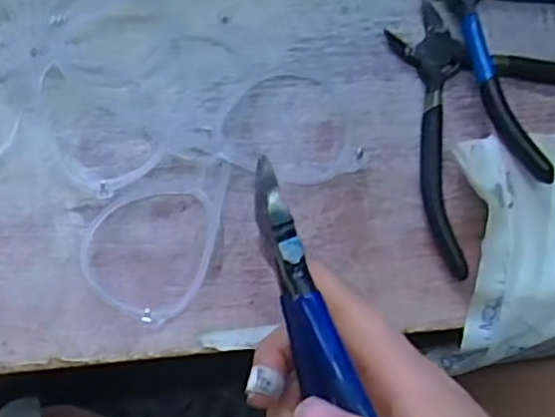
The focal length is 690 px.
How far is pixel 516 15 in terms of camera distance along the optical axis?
1.127 ft

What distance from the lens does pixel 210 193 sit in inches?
11.90

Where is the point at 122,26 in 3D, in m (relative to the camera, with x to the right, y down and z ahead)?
(-0.071, -0.082, 0.317)

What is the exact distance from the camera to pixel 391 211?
1.033ft

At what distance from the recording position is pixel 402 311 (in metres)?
0.303

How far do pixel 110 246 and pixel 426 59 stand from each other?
16.7cm

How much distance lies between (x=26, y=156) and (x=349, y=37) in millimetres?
157

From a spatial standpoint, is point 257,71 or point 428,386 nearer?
point 428,386

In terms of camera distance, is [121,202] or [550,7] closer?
[121,202]

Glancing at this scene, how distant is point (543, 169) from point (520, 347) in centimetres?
7.9

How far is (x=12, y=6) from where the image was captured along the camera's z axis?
311 mm

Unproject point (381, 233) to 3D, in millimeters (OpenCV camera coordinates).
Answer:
(46, 12, 313)

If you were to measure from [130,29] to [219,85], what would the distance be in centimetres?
4.8

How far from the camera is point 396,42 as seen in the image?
13.03 inches

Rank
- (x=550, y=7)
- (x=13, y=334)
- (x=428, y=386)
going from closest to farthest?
(x=428, y=386), (x=13, y=334), (x=550, y=7)

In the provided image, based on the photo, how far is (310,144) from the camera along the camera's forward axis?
317 millimetres

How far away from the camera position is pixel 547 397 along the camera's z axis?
0.576m

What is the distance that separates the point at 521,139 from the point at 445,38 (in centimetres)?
6.1

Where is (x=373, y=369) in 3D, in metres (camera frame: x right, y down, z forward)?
(0.031, 0.053, 0.223)

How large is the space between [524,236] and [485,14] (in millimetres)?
112

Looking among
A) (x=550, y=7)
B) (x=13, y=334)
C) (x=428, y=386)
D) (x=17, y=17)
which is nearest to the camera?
(x=428, y=386)

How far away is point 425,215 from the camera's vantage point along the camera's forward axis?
314 mm

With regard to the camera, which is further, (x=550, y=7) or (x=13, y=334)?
(x=550, y=7)
